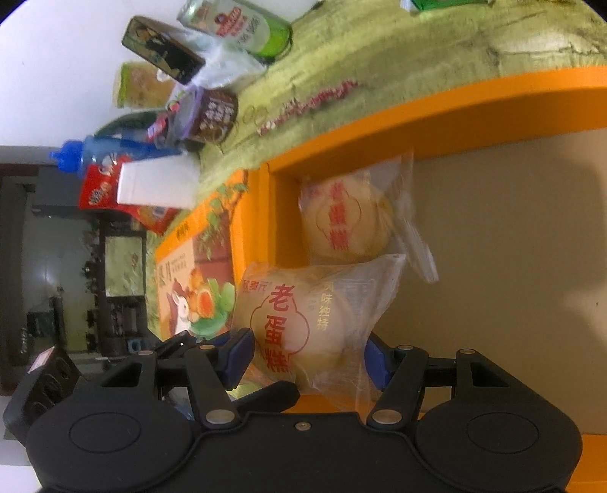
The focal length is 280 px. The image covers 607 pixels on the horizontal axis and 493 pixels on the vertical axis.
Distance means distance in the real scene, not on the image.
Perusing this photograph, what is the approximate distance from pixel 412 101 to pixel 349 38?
185 mm

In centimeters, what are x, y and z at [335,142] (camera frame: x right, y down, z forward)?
(2.3, -9.4, 20.1)

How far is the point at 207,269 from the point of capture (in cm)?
39.4

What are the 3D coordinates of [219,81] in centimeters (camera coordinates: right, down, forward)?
(-13.2, -28.7, 35.9)

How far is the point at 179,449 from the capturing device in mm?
43

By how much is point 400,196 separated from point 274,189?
12.5cm

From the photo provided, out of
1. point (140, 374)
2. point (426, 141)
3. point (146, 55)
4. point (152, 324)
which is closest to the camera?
point (140, 374)

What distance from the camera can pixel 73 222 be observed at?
10.840 feet

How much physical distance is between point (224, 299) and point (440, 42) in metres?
0.38

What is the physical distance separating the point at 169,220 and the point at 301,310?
1.958ft

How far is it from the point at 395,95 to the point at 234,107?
299mm

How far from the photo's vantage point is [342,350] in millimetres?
126

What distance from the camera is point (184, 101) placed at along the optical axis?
0.40 m

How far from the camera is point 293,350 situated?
0.453 ft

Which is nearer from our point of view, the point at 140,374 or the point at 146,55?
the point at 140,374

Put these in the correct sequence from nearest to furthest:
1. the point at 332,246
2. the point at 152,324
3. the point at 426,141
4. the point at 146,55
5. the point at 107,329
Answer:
1. the point at 426,141
2. the point at 332,246
3. the point at 146,55
4. the point at 152,324
5. the point at 107,329

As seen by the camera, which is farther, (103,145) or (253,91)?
(103,145)

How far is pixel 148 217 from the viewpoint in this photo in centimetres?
60.9

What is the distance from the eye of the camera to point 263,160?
1.173 ft

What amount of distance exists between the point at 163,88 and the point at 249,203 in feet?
1.31

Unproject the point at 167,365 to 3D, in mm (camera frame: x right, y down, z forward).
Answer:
(-48, 35, 87)

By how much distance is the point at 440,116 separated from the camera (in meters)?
0.14

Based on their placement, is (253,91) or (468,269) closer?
(468,269)
